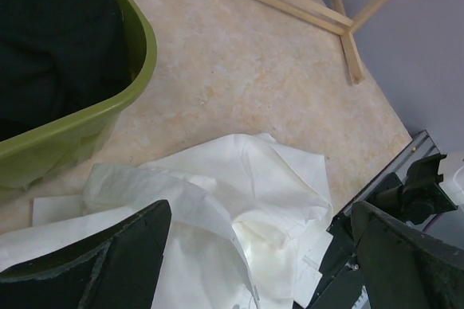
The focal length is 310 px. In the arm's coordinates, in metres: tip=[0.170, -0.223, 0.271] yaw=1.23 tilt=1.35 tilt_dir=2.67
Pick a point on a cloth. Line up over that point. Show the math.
Cloth: pixel (64, 51)
Where the gripper would land: (189, 250)
Error right in the image ≈ -0.112 m
Error up in the image ≈ 0.118 m
Image right, in the arm's axes = (cos(yaw), sin(yaw)) = (cos(1.23), sin(1.23)) = (0.334, 0.942)
Image up, in the arm's axes = (-sin(yaw), cos(yaw)) = (-0.942, 0.334)
Move = error right × image right + error up × image up = -0.112 × (0.334, 0.942) + 0.118 × (-0.942, 0.334) = (-0.149, -0.066) m
New position = tip + move = (0.170, -0.223) + (-0.149, -0.066) = (0.021, -0.289) m
Length of the move = √((-0.149)² + (-0.066)²) = 0.163 m
Lined up to begin with (within 0.02 m)? 0.163 ≥ 0.02, so no
